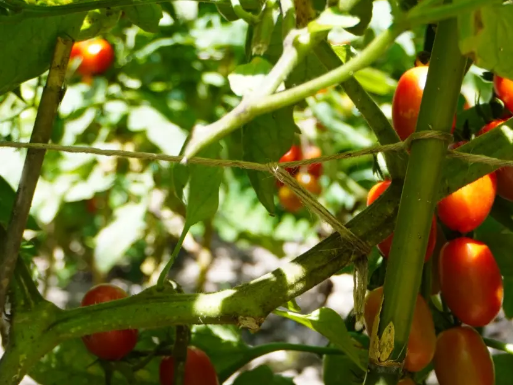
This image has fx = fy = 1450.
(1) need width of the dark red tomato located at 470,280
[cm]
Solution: 2.5 cm
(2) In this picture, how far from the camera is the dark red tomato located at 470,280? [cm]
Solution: 59.5 cm
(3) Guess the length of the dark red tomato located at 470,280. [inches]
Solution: 1.5 in
